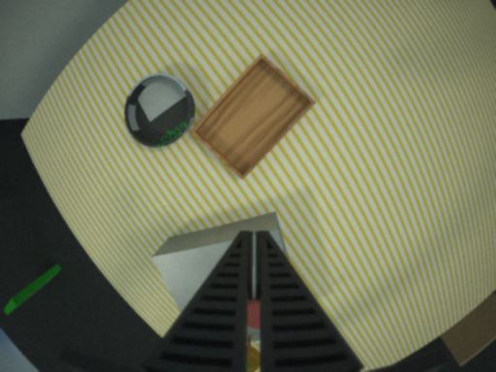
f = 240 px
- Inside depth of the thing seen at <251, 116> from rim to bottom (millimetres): 16 millimeters
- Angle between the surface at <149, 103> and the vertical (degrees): 90 degrees
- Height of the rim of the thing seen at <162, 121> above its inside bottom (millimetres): 21 millimeters
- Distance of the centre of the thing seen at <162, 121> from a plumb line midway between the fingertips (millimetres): 157 millimeters
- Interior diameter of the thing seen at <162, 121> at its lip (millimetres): 89 millimeters
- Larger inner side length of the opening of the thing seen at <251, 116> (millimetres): 123 millimeters
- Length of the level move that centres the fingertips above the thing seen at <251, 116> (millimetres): 68 millimeters
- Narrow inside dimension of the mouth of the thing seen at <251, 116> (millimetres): 81 millimeters
